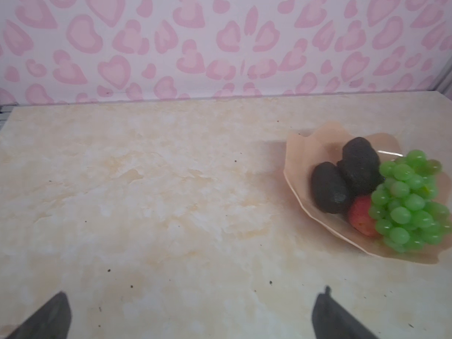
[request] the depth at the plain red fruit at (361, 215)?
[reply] 34.9 cm
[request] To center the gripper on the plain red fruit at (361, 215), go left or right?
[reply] Right
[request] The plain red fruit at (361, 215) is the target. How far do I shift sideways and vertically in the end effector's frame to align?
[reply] Right: 24.5 cm / down: 12.8 cm
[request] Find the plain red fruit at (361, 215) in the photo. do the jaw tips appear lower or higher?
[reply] Lower
